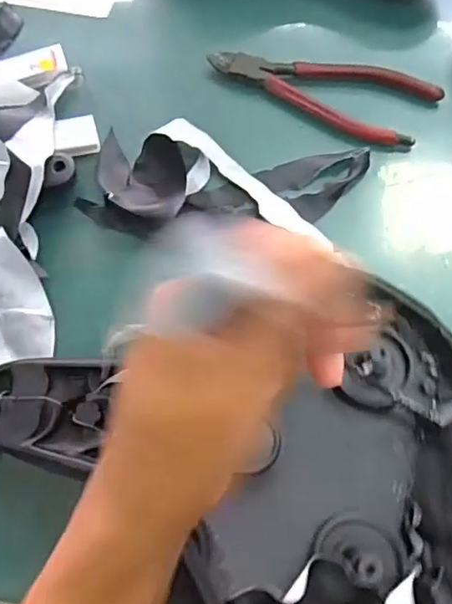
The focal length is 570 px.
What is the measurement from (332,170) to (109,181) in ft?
0.486

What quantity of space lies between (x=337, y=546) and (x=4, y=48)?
408 millimetres

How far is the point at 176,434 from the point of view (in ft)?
0.556

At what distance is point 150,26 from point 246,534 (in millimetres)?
366

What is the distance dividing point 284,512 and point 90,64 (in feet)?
1.111

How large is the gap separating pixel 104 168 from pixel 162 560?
25.8 centimetres

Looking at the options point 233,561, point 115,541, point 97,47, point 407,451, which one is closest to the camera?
point 115,541

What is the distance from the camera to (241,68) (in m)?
0.399

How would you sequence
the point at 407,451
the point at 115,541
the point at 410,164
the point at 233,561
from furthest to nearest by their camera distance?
the point at 410,164
the point at 407,451
the point at 233,561
the point at 115,541

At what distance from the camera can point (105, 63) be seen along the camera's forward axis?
0.418 metres

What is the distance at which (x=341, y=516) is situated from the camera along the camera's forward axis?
0.275 m

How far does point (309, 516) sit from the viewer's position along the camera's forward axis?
0.274 meters

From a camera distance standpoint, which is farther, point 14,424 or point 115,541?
point 14,424

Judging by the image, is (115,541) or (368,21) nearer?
(115,541)

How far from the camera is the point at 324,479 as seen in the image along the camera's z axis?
28.1 centimetres

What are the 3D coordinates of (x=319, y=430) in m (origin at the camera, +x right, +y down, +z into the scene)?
(0.046, 0.064, 0.288)

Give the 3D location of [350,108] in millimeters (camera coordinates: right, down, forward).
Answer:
(89, -138, 402)

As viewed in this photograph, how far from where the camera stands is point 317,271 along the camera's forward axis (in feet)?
0.544

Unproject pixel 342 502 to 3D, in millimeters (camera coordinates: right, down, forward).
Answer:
(55, 96, 279)

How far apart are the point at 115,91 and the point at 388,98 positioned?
0.641 ft

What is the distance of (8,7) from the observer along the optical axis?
1.431 ft

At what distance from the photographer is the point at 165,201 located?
35.6cm

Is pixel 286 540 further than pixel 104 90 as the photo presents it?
No
